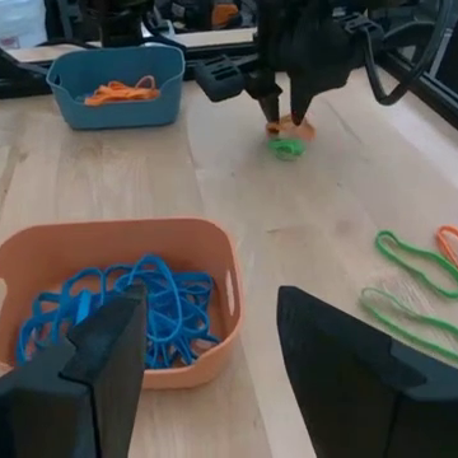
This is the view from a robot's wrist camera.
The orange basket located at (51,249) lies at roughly 292 mm from the camera.
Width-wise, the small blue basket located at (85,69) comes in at 139 mm.
